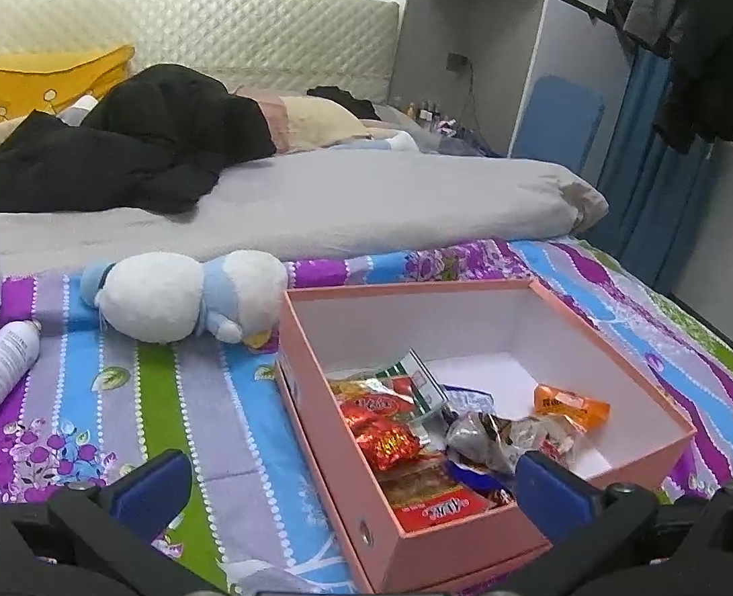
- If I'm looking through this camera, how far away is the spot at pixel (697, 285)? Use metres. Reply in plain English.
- About 2.188m from the camera.
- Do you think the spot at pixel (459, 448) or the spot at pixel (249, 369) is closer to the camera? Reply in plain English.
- The spot at pixel (459, 448) is in front.
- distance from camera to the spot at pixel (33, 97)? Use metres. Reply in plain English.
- 1.347m, roughly.
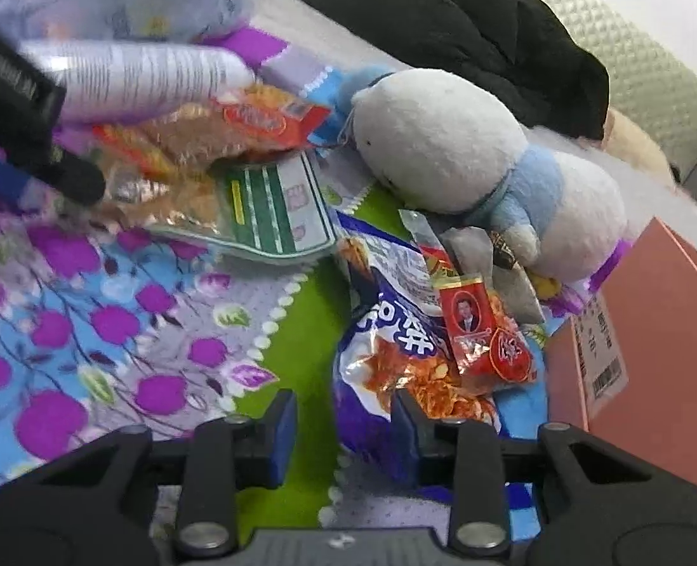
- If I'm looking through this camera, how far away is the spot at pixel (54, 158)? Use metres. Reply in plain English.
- About 0.150m from the camera.
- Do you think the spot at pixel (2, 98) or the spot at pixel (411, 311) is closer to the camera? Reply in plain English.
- The spot at pixel (2, 98) is in front.
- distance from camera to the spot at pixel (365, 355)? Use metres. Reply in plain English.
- 0.179m, roughly.
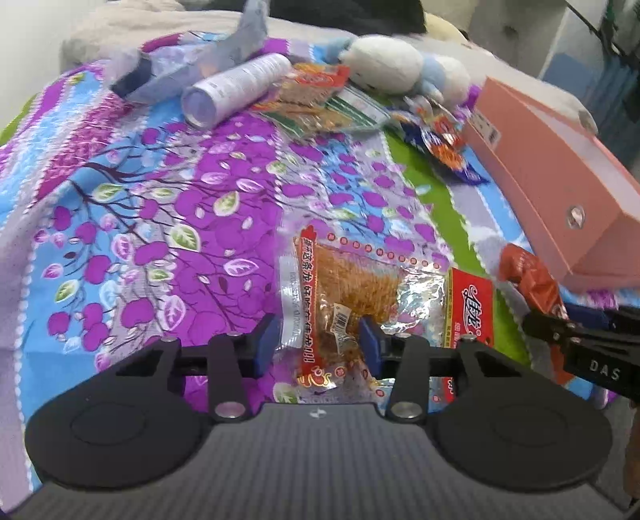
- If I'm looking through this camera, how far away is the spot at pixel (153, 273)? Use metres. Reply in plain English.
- About 0.180m from the camera.
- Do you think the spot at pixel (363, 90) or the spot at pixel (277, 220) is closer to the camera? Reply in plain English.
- The spot at pixel (277, 220) is in front.
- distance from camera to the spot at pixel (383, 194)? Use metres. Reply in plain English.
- 0.284m, roughly.
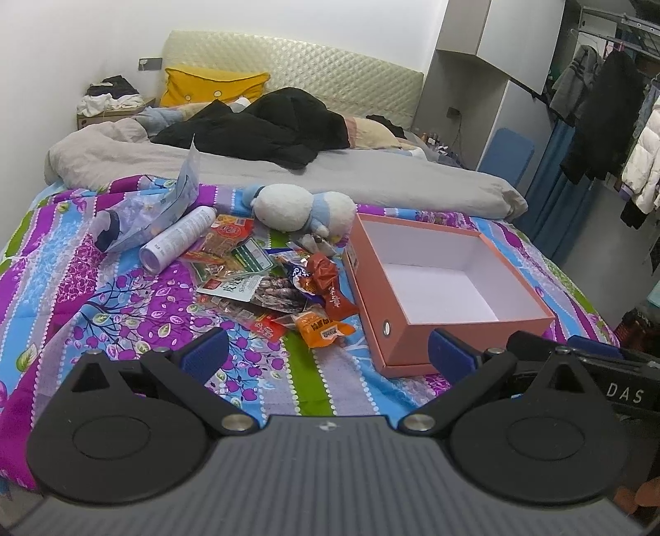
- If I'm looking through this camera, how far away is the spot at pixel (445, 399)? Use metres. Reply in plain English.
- About 0.068m from the camera.
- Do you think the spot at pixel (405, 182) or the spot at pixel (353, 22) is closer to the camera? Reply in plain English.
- The spot at pixel (405, 182) is in front.
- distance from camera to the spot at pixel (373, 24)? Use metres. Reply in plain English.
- 1.694m, roughly.
